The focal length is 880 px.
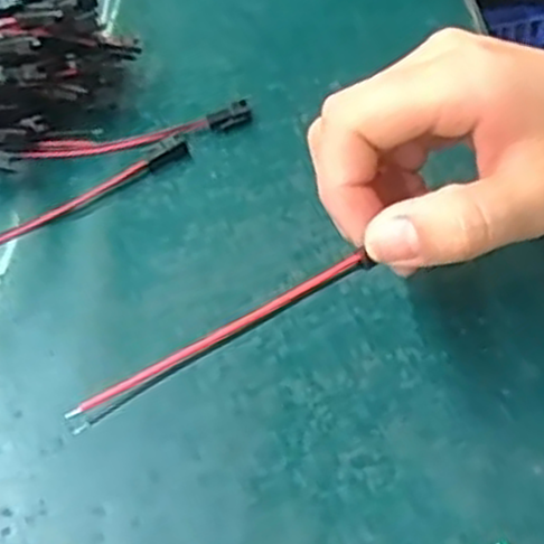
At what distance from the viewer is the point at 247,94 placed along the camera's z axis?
0.39 meters

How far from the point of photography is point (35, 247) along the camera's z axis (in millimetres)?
353

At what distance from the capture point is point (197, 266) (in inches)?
13.42

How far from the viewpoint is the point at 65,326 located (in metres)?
0.33

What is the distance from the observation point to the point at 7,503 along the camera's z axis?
303mm

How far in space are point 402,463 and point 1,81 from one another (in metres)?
0.21

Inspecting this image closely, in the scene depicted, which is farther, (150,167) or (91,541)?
(150,167)

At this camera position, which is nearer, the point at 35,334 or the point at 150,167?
the point at 35,334

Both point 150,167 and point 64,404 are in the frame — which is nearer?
point 64,404

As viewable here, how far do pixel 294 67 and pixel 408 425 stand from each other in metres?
0.17

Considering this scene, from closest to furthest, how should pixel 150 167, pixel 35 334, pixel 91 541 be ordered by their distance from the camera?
pixel 91 541, pixel 35 334, pixel 150 167

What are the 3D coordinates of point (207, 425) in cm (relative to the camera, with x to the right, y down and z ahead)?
(-2.0, 5.0, 30.8)

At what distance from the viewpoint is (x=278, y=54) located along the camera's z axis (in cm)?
39.8

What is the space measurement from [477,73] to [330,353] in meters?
0.12

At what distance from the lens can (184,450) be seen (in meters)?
0.30

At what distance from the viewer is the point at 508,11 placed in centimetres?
88.5

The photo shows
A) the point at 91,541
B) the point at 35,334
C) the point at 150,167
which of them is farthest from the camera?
the point at 150,167

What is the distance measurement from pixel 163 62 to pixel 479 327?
18.8 cm

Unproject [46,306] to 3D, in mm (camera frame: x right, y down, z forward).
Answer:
(-79, 11, 339)

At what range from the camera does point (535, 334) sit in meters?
0.31

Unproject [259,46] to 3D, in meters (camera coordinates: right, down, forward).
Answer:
(-0.006, -0.103, 0.401)

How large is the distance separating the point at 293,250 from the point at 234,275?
0.02 m

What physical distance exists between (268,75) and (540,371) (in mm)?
179
